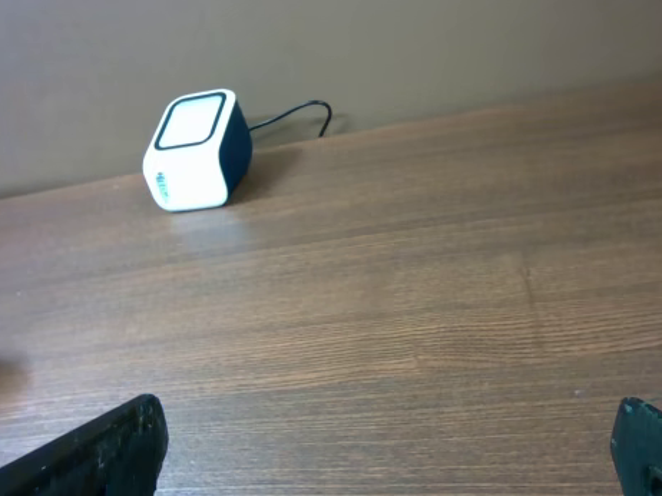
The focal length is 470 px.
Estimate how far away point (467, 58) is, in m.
0.546
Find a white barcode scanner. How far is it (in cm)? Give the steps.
Location: (198, 154)
Edges: (144, 160), (251, 142)
Span in pixels = √((251 − 144)² + (160 − 142)²) = 109 px
Real span ≈ 11.4 cm
Depth = focal length × real span ÷ span in pixels = 470 × 11.4 ÷ 109 = 49.2 cm
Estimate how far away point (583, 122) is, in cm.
48.3
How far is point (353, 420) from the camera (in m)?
0.257
